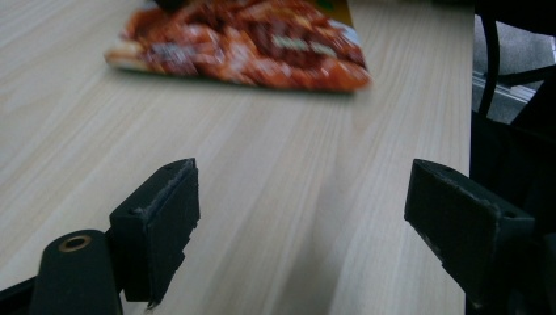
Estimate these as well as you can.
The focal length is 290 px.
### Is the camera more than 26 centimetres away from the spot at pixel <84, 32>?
no

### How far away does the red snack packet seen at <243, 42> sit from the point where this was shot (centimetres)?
18.2 centimetres

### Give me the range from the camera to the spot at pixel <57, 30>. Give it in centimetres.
18.8 centimetres

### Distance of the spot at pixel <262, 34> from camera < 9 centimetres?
no

